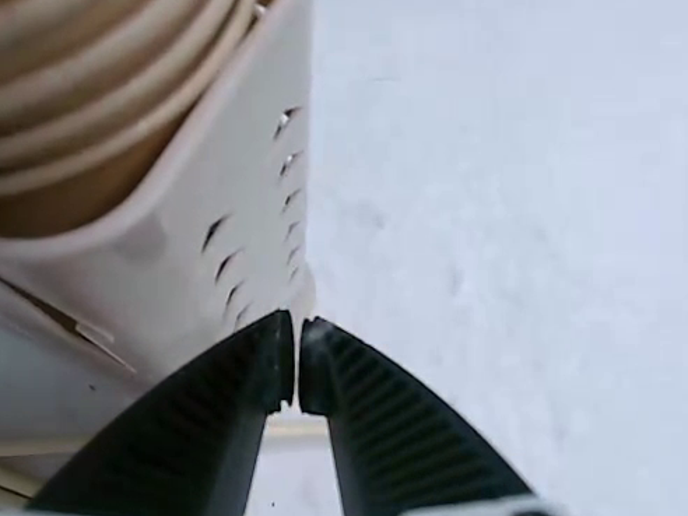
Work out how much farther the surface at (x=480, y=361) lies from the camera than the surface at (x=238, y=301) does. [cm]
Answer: 8.7 centimeters
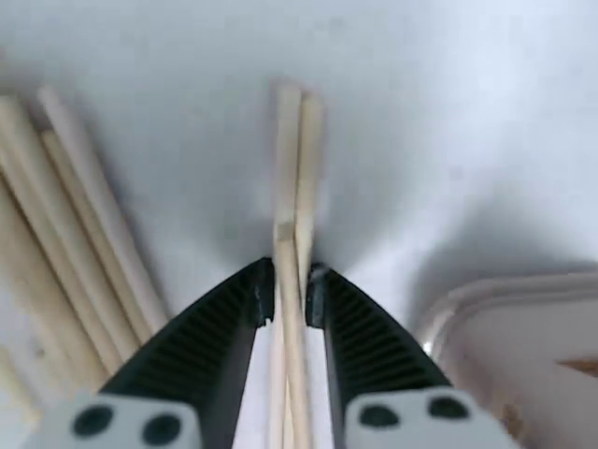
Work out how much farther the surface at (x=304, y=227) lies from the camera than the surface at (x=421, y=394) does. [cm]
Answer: 3.6 centimeters
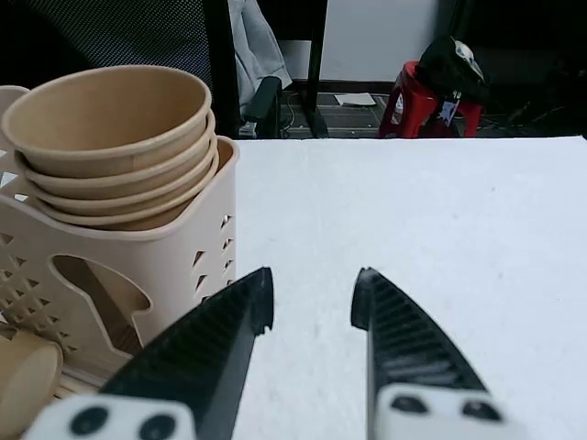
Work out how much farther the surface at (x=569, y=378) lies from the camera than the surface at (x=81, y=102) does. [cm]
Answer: 10.9 centimeters
